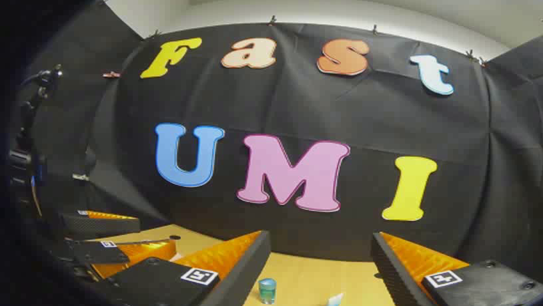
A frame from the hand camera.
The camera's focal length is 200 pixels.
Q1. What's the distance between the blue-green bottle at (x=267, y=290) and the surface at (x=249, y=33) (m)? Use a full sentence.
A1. The blue-green bottle at (x=267, y=290) and the surface at (x=249, y=33) sit about 1.082 m from each other.

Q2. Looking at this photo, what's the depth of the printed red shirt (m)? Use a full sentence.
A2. I can't spot any printed red shirt.

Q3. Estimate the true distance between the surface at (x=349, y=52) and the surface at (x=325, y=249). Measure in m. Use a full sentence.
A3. Measured point to point, the surface at (x=349, y=52) and the surface at (x=325, y=249) are 0.904 m apart.

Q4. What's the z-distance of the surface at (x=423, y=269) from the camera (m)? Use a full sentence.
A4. The surface at (x=423, y=269) sits 0.061 m from the camera.

